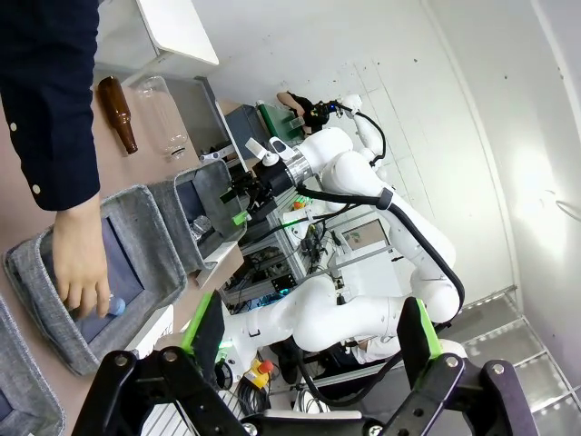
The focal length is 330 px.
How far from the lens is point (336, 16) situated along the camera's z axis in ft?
8.432

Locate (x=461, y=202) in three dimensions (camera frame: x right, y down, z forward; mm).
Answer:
(1604, -195, 2799)

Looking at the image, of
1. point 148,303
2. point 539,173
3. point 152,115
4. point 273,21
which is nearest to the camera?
point 148,303

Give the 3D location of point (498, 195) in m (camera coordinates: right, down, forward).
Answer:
(1.954, -0.254, 2.654)

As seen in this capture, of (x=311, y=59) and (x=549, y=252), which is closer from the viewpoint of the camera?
(x=549, y=252)

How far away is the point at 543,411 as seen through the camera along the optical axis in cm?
176.5

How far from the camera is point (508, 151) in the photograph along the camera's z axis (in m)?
2.245

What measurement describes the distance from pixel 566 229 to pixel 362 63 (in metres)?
2.200

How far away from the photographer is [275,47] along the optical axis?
280.6cm

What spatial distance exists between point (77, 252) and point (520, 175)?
9.341 ft

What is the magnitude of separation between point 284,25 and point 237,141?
63.46 inches

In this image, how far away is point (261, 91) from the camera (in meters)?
3.033

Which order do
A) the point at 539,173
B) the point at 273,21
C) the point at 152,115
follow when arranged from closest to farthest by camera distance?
the point at 152,115 < the point at 539,173 < the point at 273,21

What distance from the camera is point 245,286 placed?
2.263 metres

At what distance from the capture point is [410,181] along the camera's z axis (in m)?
2.884

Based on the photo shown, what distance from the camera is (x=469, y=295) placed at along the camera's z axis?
3.030 metres

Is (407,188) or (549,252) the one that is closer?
(549,252)

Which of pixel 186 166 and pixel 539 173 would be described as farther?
pixel 539 173

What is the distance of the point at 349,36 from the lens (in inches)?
103.72

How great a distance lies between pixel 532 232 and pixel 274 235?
2.148m

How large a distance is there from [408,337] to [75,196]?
0.347m

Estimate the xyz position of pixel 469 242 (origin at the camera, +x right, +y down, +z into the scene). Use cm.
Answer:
(174.4, 18.6, 287.7)

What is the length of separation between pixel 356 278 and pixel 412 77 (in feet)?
6.281
